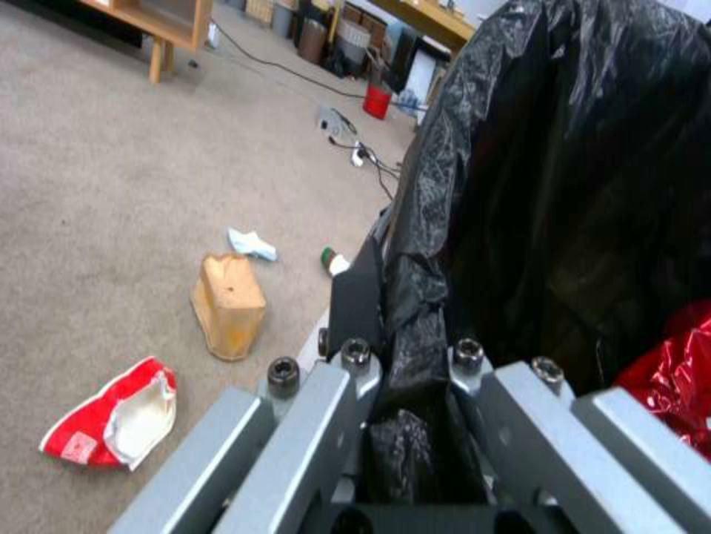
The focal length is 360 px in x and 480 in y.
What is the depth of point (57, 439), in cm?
44.9
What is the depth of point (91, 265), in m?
0.684
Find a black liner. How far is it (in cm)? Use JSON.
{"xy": [578, 185], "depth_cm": 18.6}
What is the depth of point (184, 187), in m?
1.003
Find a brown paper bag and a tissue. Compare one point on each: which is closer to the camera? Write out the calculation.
Brown paper bag: at (228, 304), depth ≈ 64.9 cm
Tissue: at (252, 243), depth ≈ 90.1 cm
Compare the depths: 64.9 < 90.1
Closer: brown paper bag
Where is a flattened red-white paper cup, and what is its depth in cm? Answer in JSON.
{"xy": [111, 416], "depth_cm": 45.2}
